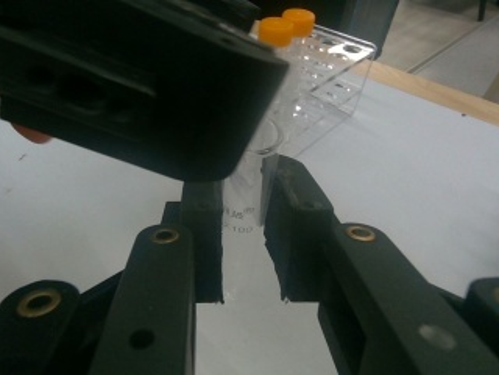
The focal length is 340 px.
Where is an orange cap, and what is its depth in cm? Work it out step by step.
Position in the image: (276, 27)
Edge pixels: (259, 32), (292, 32)
Size in pixels = 292 - 259 = 33 px
Physical size ≈ 1.9 cm
Distance from the camera = focal length * physical size / size in pixels = 340 * 1.9 / 33 = 19.6 cm
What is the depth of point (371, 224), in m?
0.25
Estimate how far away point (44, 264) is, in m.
0.22
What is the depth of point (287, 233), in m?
0.08
